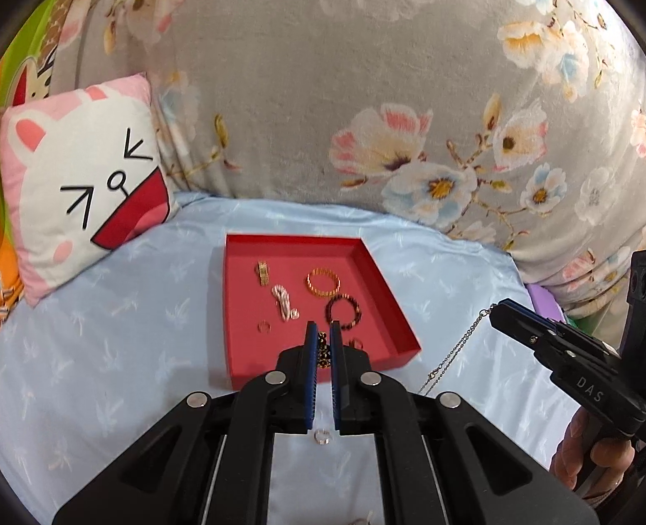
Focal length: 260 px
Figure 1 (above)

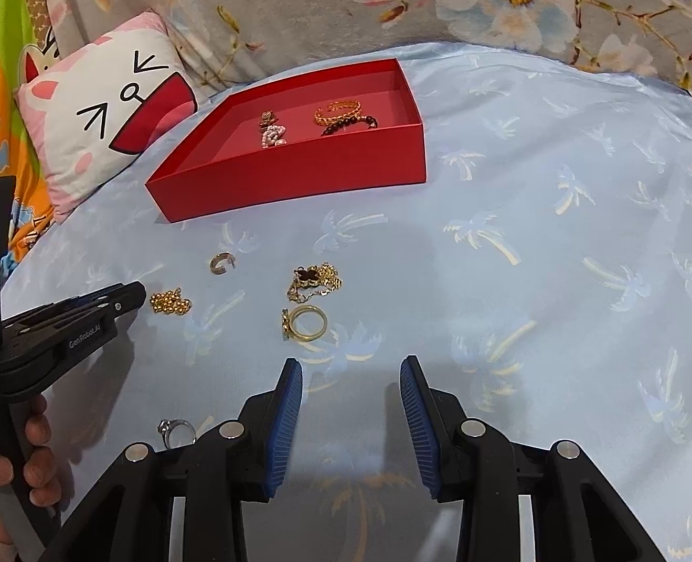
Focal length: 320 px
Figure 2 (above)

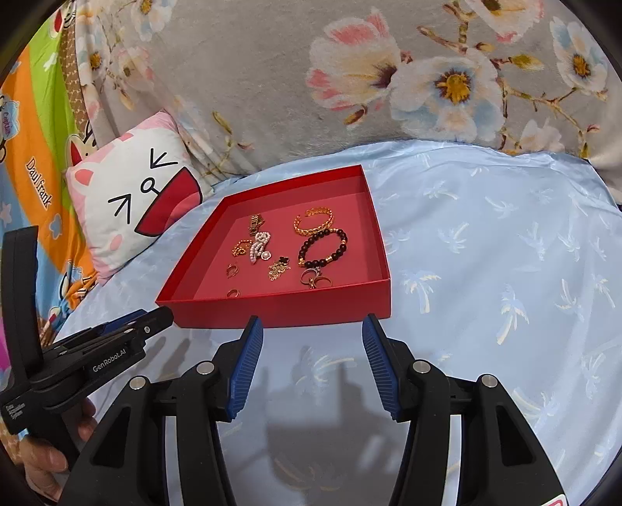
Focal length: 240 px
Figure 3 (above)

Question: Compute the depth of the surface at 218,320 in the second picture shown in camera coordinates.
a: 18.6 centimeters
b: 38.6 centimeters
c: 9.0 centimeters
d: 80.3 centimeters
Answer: a: 18.6 centimeters

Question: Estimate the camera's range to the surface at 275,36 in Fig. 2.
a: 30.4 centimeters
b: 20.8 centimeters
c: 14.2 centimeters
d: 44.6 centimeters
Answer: d: 44.6 centimeters

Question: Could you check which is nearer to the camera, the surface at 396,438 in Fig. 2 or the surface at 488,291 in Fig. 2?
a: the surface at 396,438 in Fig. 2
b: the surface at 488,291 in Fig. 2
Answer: a: the surface at 396,438 in Fig. 2

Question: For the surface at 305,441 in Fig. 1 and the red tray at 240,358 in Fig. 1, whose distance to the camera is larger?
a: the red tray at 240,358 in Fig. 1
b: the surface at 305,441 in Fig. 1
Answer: a: the red tray at 240,358 in Fig. 1

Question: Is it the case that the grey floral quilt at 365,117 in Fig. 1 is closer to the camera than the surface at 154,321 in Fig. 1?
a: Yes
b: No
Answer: b: No

